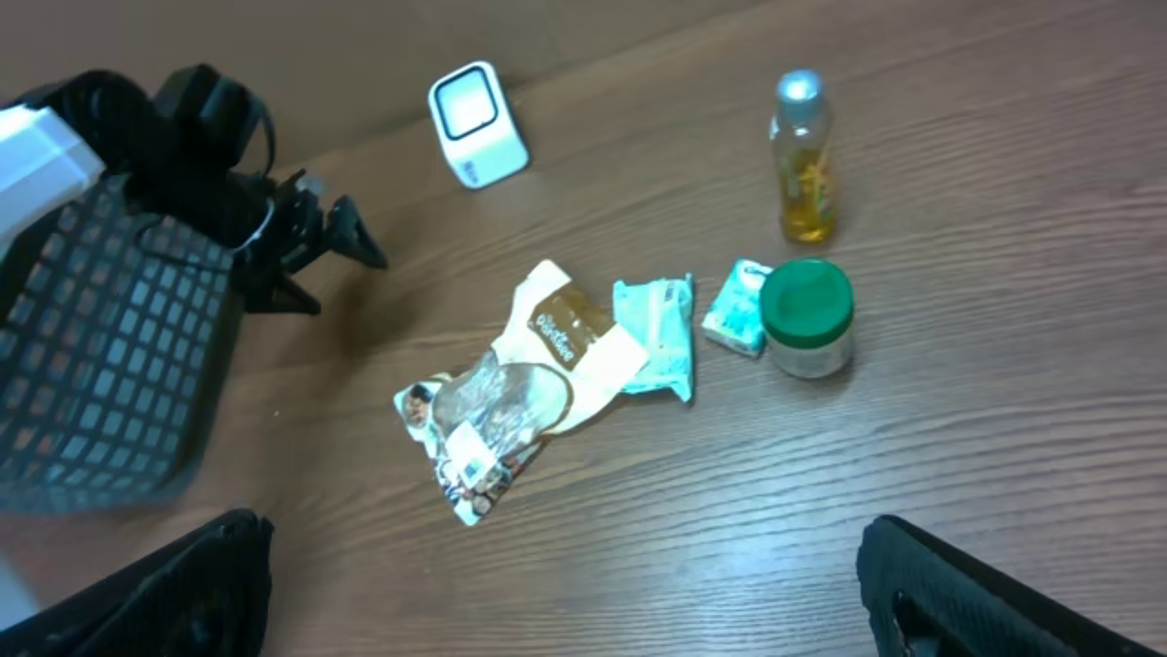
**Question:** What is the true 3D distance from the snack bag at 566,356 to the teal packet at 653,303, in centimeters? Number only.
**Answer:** 9.4

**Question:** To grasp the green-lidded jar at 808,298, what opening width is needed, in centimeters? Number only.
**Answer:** 6.1

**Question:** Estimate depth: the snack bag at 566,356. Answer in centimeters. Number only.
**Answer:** 53.5

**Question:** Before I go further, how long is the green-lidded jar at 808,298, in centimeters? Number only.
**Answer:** 9.2

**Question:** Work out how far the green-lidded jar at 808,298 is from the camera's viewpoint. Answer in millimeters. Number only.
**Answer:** 428

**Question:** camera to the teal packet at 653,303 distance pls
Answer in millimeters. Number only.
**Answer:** 547

